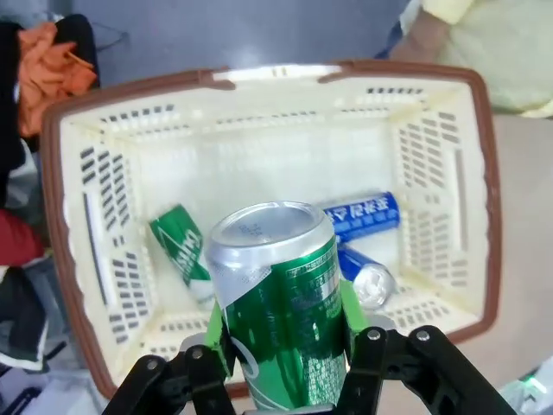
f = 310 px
the point at (473, 238)/the point at (169, 67) closer to camera: The point at (473, 238)
the point at (166, 83)/the point at (224, 128) closer to camera: The point at (166, 83)
the point at (204, 98)/the point at (155, 199) closer to camera: The point at (204, 98)
the point at (362, 235) depth from viewpoint: 403 mm
Distance (the point at (169, 67), the point at (362, 235)): 967 mm
the point at (224, 128) / the point at (155, 199) distance: 129 mm
